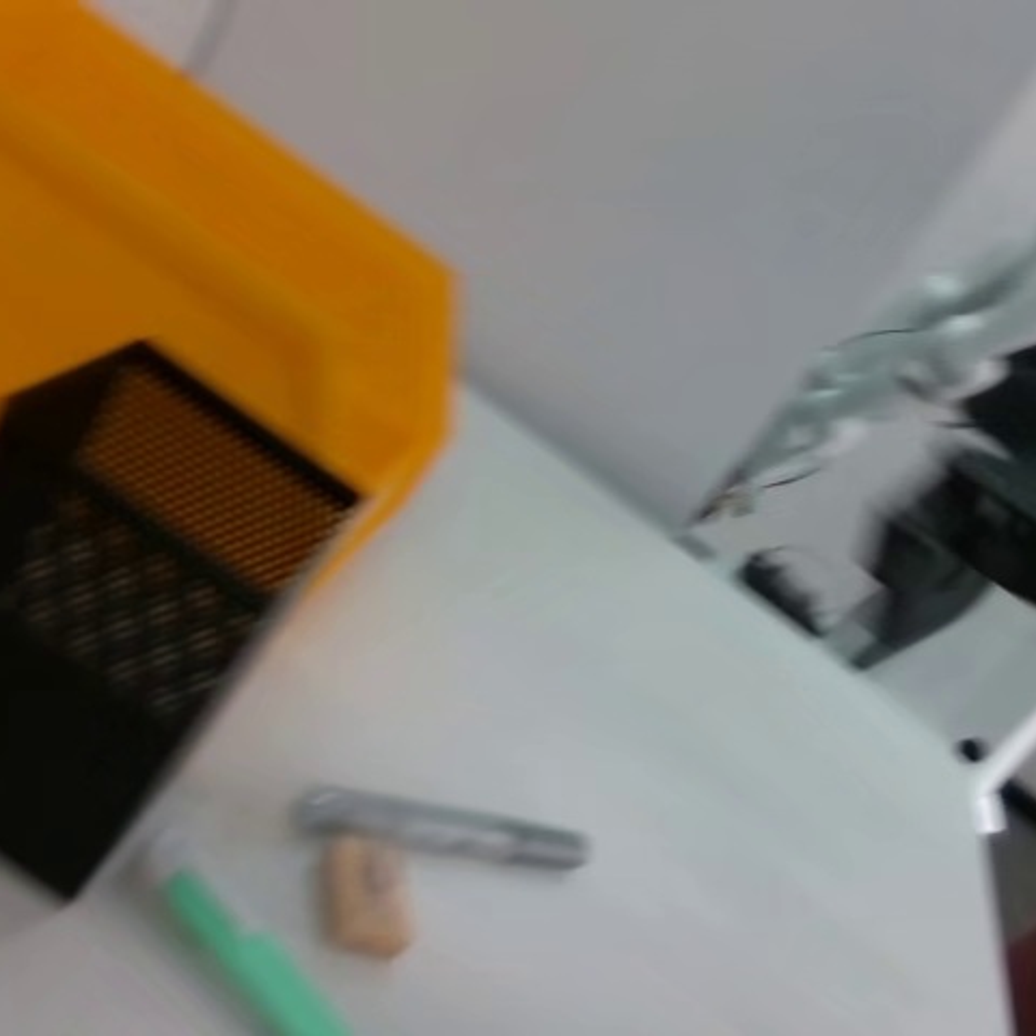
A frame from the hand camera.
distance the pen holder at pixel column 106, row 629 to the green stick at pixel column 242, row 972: 0.10m
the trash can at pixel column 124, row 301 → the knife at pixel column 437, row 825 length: 0.19m
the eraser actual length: 0.04m
